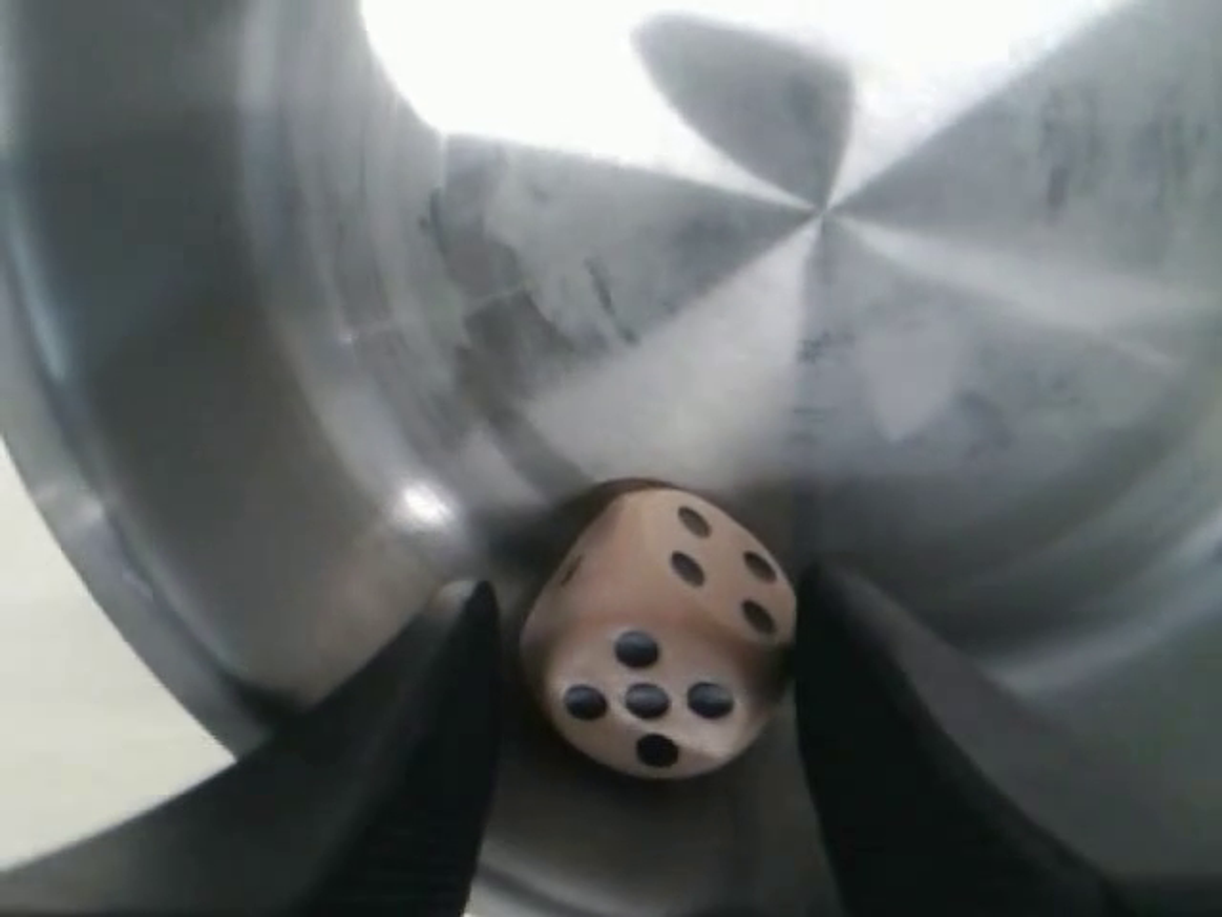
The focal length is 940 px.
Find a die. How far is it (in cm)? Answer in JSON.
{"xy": [659, 625], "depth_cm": 11.3}
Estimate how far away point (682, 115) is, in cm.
12.3
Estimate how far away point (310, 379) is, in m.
0.137
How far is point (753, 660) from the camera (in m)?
0.114
